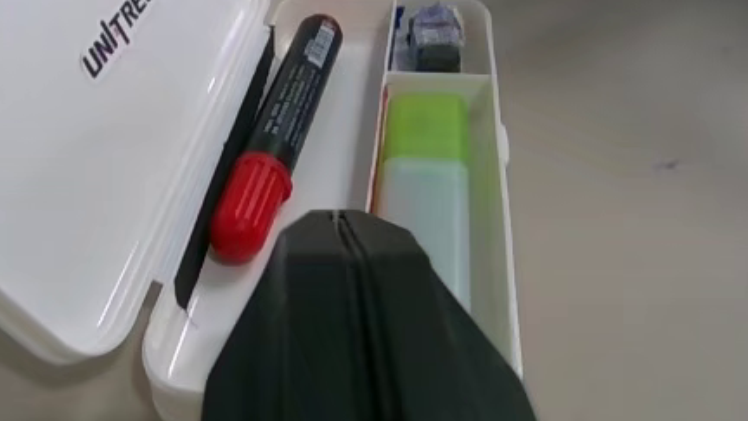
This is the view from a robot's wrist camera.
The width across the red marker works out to 16 mm.
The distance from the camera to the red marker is 201 mm.
